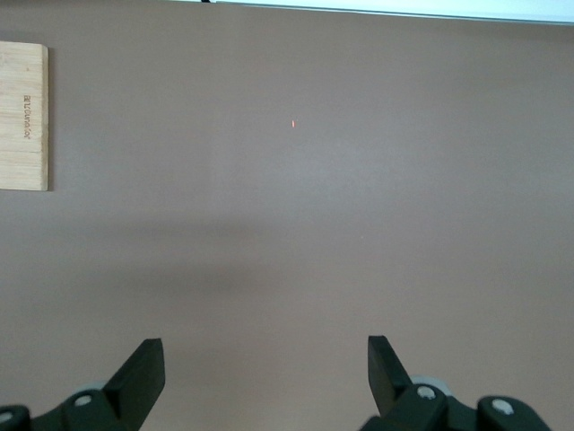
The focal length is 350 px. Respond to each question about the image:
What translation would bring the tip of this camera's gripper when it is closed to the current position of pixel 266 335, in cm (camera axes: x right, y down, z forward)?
(-2.9, 15.2, 45.6)

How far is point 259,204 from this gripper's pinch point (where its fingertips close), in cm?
44.5

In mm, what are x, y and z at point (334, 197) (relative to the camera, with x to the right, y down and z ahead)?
(79, -34, 603)

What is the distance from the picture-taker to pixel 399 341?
62.9cm

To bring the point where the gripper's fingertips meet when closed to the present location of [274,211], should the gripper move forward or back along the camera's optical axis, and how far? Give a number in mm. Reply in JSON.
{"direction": "forward", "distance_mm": 438}

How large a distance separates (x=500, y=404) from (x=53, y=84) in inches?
27.92

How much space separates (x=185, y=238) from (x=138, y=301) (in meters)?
0.140

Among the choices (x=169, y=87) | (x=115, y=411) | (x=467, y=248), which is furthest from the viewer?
(x=467, y=248)

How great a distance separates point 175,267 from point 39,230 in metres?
0.239

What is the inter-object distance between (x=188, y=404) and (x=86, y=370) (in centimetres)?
19.2

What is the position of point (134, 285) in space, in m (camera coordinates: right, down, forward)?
(-0.272, 0.121, 0.605)

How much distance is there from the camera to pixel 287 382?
0.629 m

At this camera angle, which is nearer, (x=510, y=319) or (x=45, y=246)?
(x=45, y=246)

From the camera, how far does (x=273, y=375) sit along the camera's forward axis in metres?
0.627

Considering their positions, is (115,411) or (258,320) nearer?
(115,411)

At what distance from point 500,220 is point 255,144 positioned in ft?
1.496

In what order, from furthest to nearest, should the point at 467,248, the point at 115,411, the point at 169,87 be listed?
the point at 467,248, the point at 169,87, the point at 115,411

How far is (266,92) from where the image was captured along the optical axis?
0.584 metres

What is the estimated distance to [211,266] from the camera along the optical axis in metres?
0.606

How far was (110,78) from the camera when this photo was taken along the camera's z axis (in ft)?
1.883

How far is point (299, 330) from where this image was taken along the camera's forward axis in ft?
2.039

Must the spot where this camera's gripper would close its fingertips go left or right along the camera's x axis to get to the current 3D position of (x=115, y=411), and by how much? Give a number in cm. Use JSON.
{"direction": "left", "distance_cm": 4.5}

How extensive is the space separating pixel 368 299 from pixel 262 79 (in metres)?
0.424

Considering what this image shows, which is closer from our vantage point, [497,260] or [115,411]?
[115,411]

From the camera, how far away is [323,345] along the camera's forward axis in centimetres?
62.5

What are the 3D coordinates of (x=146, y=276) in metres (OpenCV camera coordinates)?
(-0.249, 0.103, 0.604)

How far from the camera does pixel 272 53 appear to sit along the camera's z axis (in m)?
0.579
